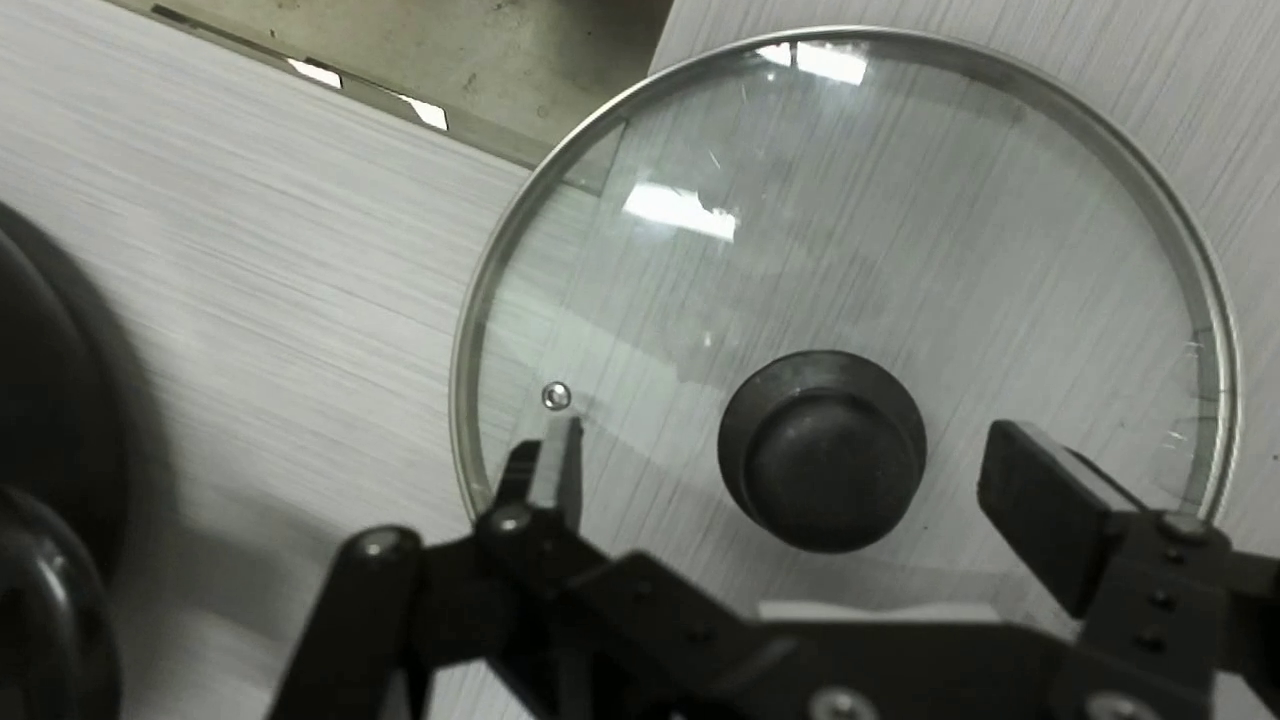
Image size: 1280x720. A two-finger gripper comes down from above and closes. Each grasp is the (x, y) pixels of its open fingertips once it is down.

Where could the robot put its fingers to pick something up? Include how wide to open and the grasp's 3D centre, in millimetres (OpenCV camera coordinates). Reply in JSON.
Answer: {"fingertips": [[689, 472], [951, 395]], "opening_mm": 85, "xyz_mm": [55, 23, 234]}

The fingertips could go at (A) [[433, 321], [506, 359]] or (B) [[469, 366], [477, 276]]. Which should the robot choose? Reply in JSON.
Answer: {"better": "A", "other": "too_narrow"}

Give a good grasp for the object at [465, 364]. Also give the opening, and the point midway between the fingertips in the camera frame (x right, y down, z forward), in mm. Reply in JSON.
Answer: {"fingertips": [[462, 231], [533, 270]], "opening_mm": 28, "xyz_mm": [-51, -39, 258]}

